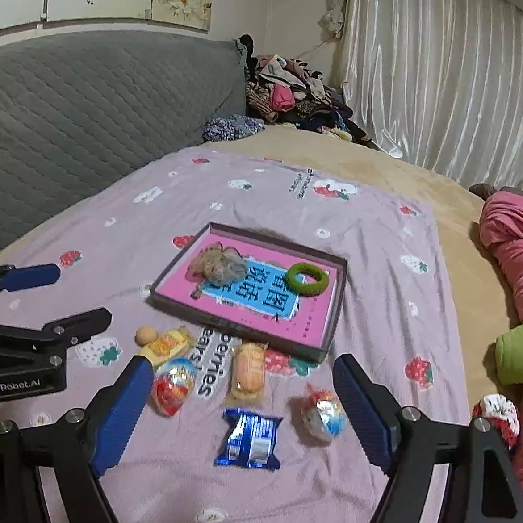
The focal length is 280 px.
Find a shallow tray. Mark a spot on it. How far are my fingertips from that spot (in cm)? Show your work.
Where the fingertips would meet: at (247, 360), depth ≈ 12.9 cm
Shallow tray: at (243, 325), depth ≈ 39.8 cm
Ahead = object depth - fingertip depth = 39.8 - 12.9 = 26.9 cm
Right of the fingertips ≈ -0.3 cm
Down from the fingertips ≈ 2.4 cm
Straight-line distance = √(ahead² + right² + down²) = √(26.9² + (-0.3)² + 2.4²) = 27.0 cm
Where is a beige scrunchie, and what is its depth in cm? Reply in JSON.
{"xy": [219, 262], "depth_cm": 47.6}
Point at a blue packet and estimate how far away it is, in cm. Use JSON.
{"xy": [250, 437], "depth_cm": 27.5}
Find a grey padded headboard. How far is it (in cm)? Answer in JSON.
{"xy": [47, 119], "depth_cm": 52.4}
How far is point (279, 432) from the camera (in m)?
0.300
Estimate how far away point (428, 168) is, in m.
1.966
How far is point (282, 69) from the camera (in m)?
1.532
